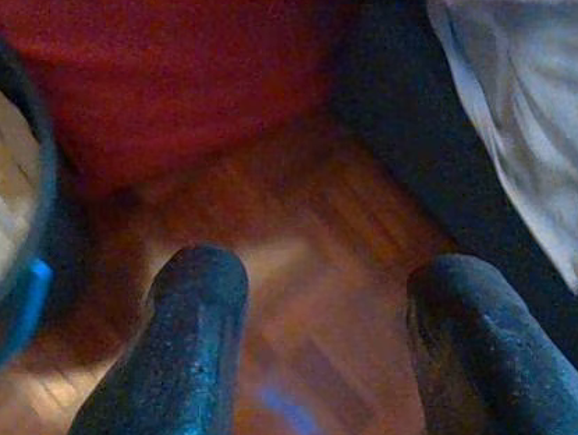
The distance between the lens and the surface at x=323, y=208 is 69.7 centimeters.
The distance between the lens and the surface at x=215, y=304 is 7.8 centimeters.
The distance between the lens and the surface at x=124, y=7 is 42.2 centimeters.
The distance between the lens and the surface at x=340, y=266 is 68.2 centimeters.
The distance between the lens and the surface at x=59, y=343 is 63.1 centimeters.
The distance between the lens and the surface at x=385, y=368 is 66.2 centimeters.
